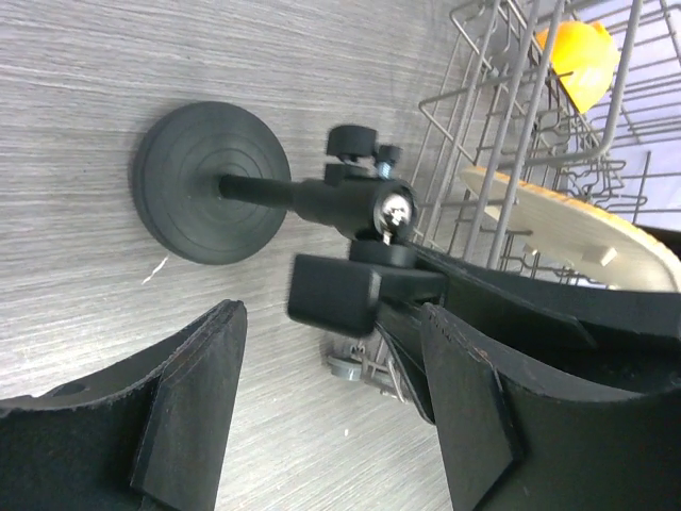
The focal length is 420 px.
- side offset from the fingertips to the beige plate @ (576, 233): Right 183 millimetres.
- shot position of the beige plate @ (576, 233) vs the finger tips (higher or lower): Higher.
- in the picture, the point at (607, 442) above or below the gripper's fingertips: Below.
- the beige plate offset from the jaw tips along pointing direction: 133 millimetres.
